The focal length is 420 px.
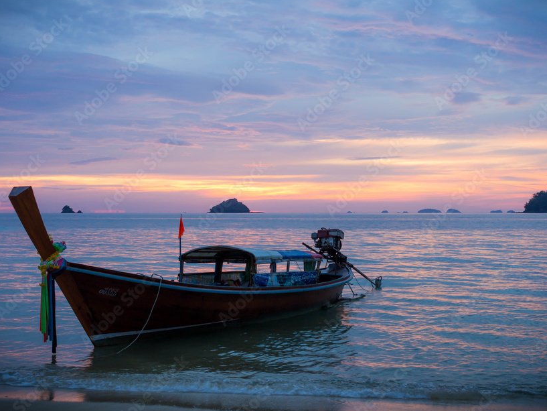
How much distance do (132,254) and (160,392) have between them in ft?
112

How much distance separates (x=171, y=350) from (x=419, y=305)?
1199cm

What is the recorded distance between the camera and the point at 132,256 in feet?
129

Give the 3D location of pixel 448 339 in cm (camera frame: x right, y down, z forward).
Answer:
(573, 440, 1368)

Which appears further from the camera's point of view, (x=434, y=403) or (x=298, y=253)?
(x=298, y=253)

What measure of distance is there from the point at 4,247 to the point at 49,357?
151 feet

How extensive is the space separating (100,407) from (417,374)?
7.29 m

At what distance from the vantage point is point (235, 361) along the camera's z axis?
1158 cm

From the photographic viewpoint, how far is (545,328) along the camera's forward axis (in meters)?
14.9

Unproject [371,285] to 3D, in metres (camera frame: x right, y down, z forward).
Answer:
(6.06, 4.90, 25.77)

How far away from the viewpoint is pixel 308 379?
10173 mm

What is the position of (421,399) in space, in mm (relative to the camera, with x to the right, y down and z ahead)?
(3145, 4125, 8900)

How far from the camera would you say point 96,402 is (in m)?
8.41

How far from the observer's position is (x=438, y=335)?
1419cm

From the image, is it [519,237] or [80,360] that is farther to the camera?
[519,237]

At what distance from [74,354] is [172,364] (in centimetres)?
328

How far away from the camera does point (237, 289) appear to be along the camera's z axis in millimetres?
13866

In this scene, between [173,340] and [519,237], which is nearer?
[173,340]

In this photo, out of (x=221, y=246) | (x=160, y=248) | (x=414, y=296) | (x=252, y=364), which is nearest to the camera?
(x=252, y=364)

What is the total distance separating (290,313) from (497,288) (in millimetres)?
13443

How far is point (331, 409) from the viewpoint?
819cm

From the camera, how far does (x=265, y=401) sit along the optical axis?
8606 mm

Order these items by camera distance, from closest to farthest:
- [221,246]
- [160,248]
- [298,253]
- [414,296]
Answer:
1. [221,246]
2. [298,253]
3. [414,296]
4. [160,248]
